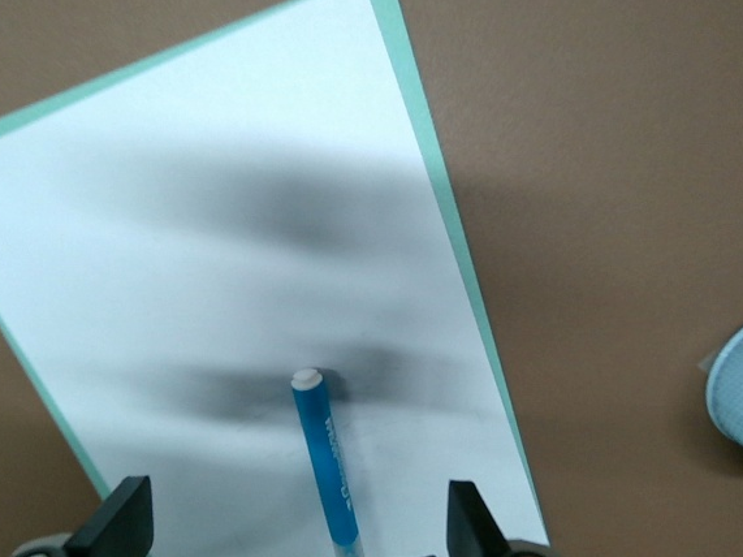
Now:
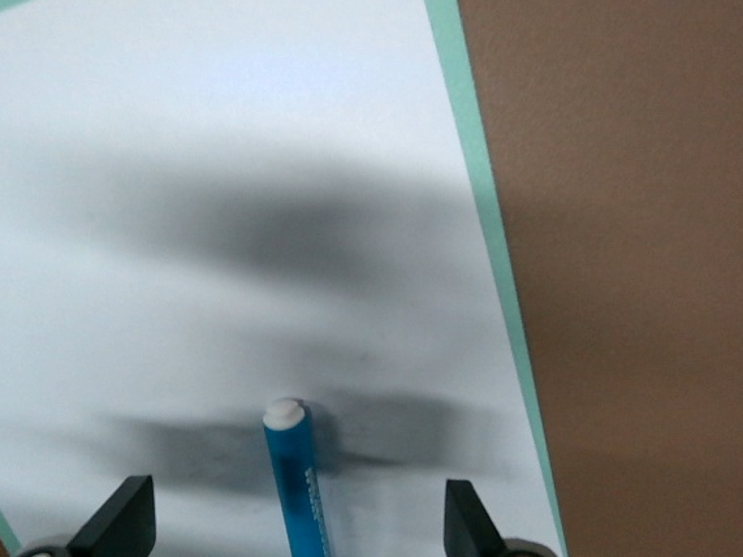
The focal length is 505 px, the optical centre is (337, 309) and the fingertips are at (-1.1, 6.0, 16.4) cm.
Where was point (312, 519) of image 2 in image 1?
[332, 457]
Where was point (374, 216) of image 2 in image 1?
[356, 201]
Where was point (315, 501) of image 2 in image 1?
[334, 444]
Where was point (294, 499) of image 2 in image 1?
[317, 435]
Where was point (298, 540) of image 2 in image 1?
[321, 472]
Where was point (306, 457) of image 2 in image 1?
[325, 410]
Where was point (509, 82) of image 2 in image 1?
[455, 97]
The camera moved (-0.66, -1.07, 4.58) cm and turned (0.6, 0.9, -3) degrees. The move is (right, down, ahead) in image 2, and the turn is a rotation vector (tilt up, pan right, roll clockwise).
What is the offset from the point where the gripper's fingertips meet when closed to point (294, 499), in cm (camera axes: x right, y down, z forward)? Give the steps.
In image 1: (317, 435)
Lens distortion: small
Without the rotation = (317, 435) rotated by (-0.6, -0.9, 3) degrees = (302, 439)
Parallax in y = 439 - 499 = -60 px
Pixels from centre = 439 - 309 = 130 px
Depth = (focal length * move down - pixels from centre * move ahead) / parallax = (505 * (-1.07) - 130 * 4.58) / (-60) = (-540.35 - 595.4) / (-60) = -1135.75 / (-60) = 18.9 cm
Right of the camera = (x - centre x) * depth / focal length = (294 - 337) * 18.9 / 505 = -1.6 cm
Down from the camera = (y - centre y) * depth / focal length = (499 - 309) * 18.9 / 505 = 7.1 cm
From the fingertips = (right, down, depth) - fingertips = (-1.6, 7.1, 18.9) - (-1.1, 6.0, 16.4) = (-0.5, 1.1, 2.5) cm
Would closing now pinch that exact spot? no
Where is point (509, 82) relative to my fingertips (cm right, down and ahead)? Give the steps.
In image 1: (455, 97)
Lens distortion: small
Without the rotation = (455, 97) rotated by (-0.6, -0.9, 3) degrees = (457, 110)
Parallax in x = 457 - 509 = -52 px
Pixels from centre = 457 - 337 = 120 px
Depth = (focal length * move right - pixels from centre * move ahead) / parallax = (505 * (-0.66) - 120 * 4.58) / (-52) = (-333.3 - 549.6) / (-52) = -882.9 / (-52) = 17.0 cm
Right of the camera = (x - centre x) * depth / focal length = (509 - 337) * 17.0 / 505 = 5.8 cm
Down from the camera = (y - centre y) * depth / focal length = (82 - 309) * 17.0 / 505 = -7.6 cm
From the fingertips = (right, down, depth) - fingertips = (5.8, -7.6, 17.0) - (-1.1, 6.0, 16.4) = (6.9, -13.6, 0.6) cm
Would closing now pinch that exact spot? no
